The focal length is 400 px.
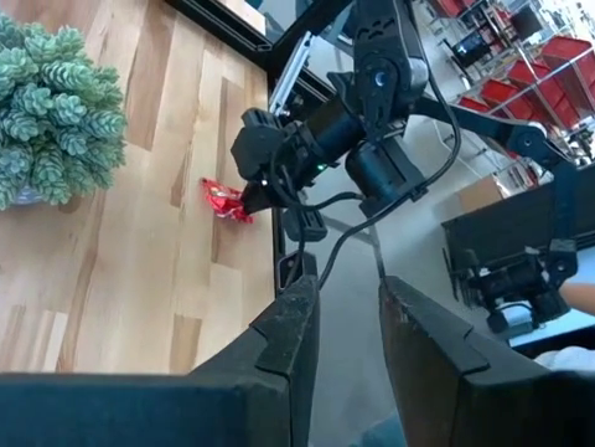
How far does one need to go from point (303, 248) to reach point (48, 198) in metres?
0.269

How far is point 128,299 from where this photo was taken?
1.265ft

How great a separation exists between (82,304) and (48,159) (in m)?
0.133

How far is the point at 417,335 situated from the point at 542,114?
4782mm

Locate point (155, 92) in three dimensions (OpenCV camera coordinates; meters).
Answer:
(-0.186, -0.172, 0.536)

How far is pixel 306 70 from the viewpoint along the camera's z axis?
2.661 ft

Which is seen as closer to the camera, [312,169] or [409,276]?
[312,169]

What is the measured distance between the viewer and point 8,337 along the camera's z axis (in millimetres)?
309

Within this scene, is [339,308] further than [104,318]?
Yes

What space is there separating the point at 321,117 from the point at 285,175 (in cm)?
7.6

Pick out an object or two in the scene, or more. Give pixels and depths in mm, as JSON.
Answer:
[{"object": "red packet", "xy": [224, 198], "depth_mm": 524}, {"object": "plant", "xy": [9, 106], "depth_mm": 272}]

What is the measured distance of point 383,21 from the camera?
1.209ft

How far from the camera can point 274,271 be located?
1.753 ft

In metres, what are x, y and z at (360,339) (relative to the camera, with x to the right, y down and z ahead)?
(0.315, 0.581, 1.997)

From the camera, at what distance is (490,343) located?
0.216ft

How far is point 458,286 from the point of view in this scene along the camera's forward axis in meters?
3.062

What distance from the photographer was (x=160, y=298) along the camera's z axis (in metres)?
0.408
